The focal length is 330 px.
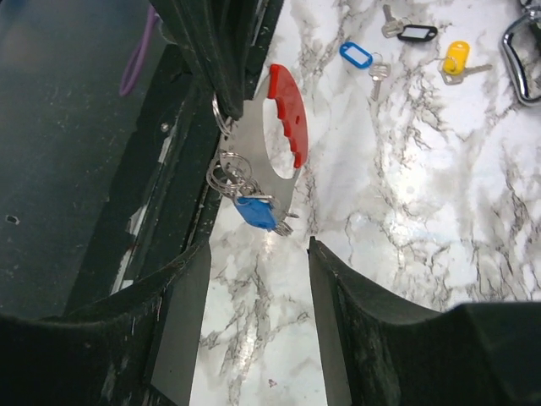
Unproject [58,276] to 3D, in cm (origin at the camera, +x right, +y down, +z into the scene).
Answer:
(-26.3, 8.8, 40.4)

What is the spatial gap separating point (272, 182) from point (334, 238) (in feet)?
0.501

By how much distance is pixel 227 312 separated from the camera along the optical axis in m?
0.349

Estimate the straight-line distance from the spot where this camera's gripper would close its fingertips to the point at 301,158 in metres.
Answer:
0.135

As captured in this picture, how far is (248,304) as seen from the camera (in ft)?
1.141

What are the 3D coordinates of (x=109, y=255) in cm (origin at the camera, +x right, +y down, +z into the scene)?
(-19.6, 6.0, 39.7)

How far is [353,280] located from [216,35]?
4.56 inches

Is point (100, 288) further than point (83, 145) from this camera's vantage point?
No

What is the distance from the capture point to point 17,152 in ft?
1.582

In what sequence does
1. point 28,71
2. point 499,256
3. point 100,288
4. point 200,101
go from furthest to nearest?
point 28,71
point 200,101
point 100,288
point 499,256

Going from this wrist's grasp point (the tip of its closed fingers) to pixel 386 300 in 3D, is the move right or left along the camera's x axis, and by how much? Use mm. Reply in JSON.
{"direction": "right", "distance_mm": 34}

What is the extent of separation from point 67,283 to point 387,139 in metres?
0.414

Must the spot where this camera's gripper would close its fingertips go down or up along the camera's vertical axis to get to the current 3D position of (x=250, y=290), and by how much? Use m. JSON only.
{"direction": "down", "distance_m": 0.071}

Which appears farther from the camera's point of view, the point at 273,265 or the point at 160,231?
the point at 160,231

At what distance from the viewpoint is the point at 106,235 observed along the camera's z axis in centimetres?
40.6

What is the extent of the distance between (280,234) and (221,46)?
0.787ft

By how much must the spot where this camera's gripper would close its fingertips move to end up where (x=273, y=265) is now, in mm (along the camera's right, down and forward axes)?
(7, 45, 205)

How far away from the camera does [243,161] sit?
0.607ft

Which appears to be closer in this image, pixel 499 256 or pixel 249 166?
pixel 249 166

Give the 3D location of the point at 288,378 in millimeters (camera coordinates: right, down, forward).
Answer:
(15, 167, 318)

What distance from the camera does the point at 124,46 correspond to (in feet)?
1.643

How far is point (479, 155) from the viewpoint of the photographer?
344 mm

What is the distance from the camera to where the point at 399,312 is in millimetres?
72

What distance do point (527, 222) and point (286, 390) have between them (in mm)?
281

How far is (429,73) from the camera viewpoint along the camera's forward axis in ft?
1.261

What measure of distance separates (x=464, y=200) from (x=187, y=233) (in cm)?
30.3

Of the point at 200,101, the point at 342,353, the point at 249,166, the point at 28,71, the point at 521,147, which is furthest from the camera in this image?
the point at 28,71
